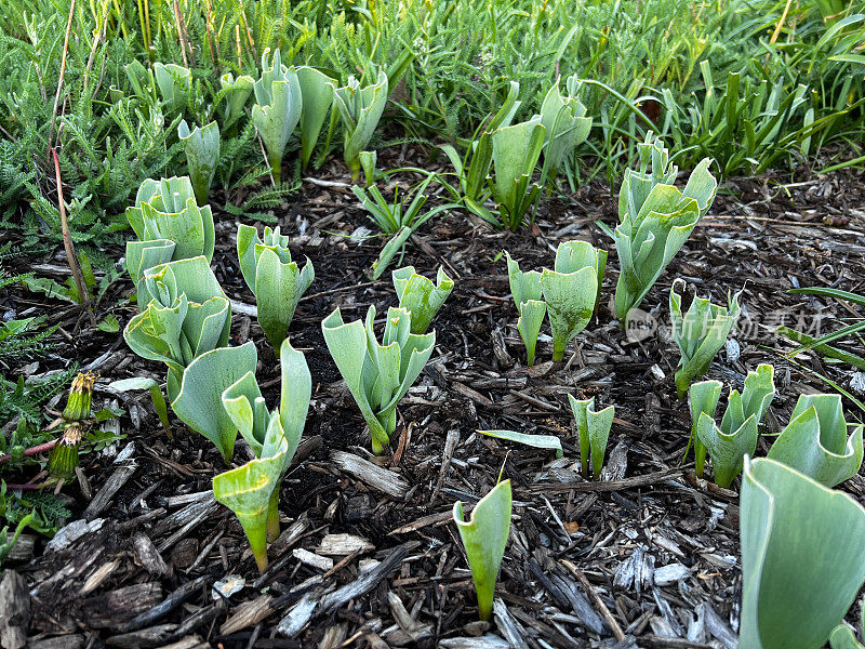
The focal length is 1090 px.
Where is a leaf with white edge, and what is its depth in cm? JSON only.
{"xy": [486, 541], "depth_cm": 54.5}
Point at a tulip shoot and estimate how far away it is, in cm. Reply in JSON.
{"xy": [655, 221], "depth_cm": 74.7}
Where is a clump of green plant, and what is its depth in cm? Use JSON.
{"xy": [267, 447], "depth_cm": 55.4}
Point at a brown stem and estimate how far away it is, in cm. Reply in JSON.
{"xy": [67, 240], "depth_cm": 76.0}
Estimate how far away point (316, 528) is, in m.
0.644
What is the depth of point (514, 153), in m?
0.863
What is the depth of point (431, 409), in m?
0.744
